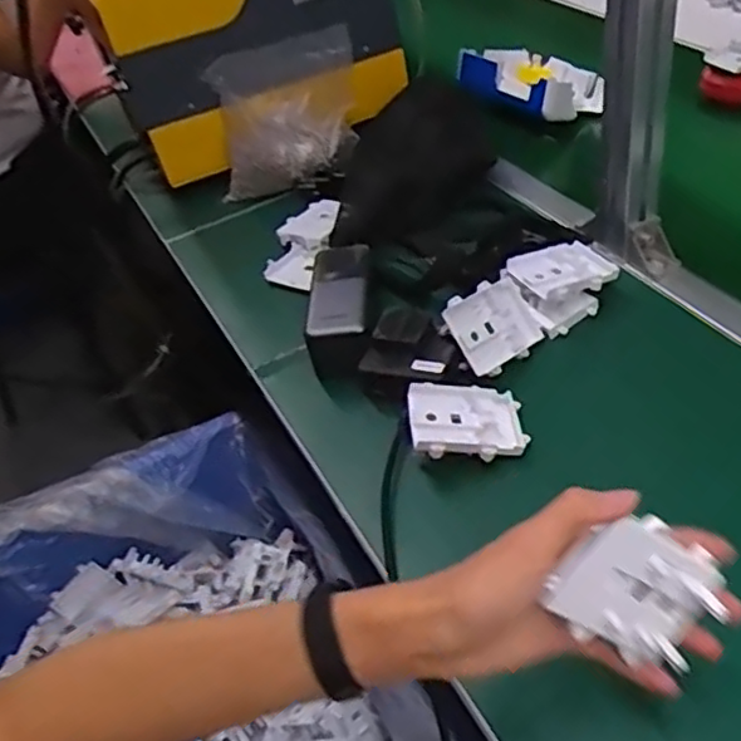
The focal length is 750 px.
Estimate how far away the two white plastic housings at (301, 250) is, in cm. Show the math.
Edges: (323, 198), (290, 288)
Physical span ~ 10.2 cm
Span in pixels = sqrt((323 - 290)**2 + (288 - 198)**2) = 96 px
Depth = focal length * physical span / span in pixels = 750 * 10.2 / 96 = 79.7 cm
